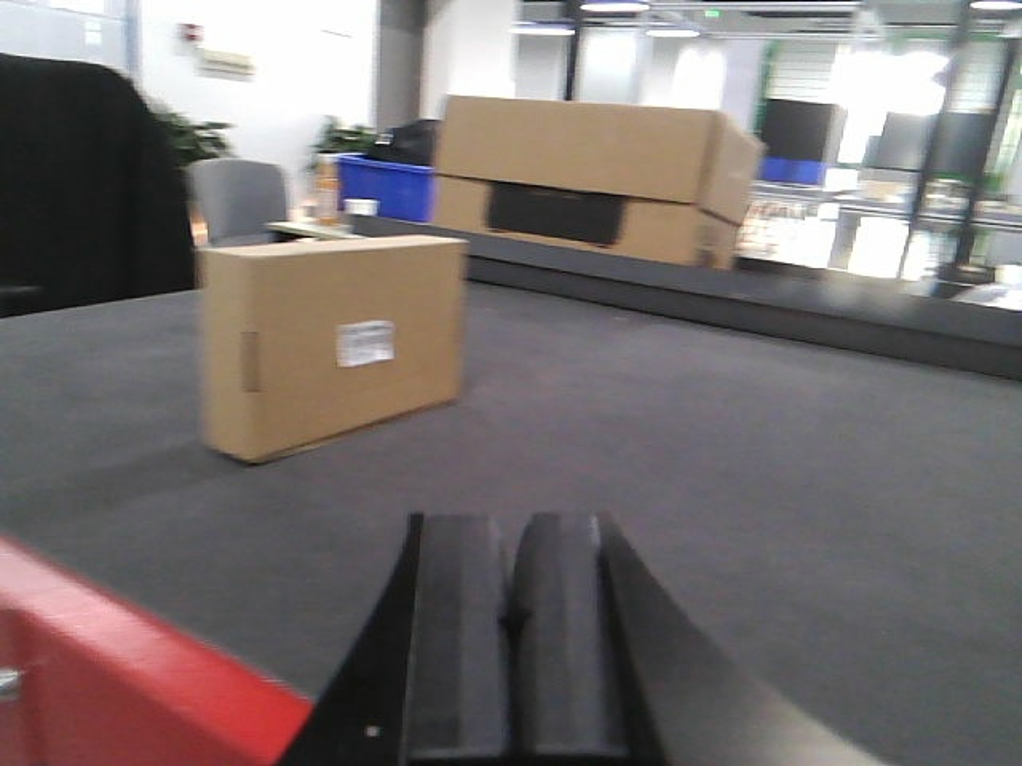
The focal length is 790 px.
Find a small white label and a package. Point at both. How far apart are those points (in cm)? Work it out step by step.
Small white label: at (364, 342), depth ≈ 61.0 cm
Package: at (332, 342), depth ≈ 58.6 cm
Gap across the image ≈ 1.9 cm
Depth gap = 61.0 - 58.6 = 2.4 cm
Straight-line distance = √(gap across the image² + depth gap²) = √(1.9² + 2.4²) = 3.1 cm
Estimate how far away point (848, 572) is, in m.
0.478
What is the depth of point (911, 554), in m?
0.504
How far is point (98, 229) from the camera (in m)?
1.407
